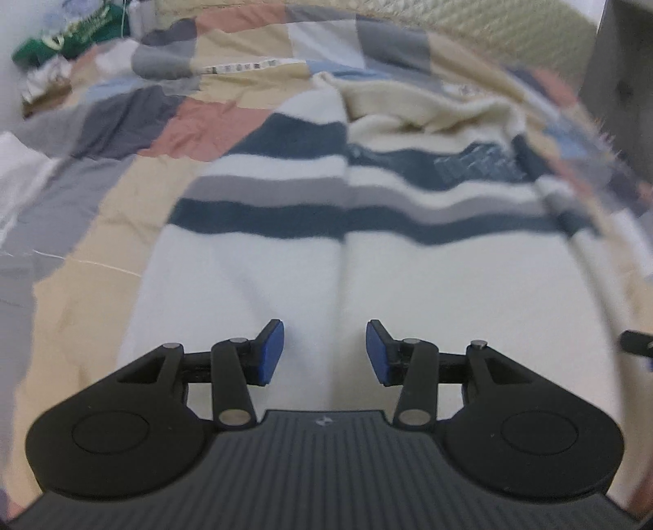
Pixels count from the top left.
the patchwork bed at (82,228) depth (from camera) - 0.260 m
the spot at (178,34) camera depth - 0.555 m
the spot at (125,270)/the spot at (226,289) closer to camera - The spot at (226,289)
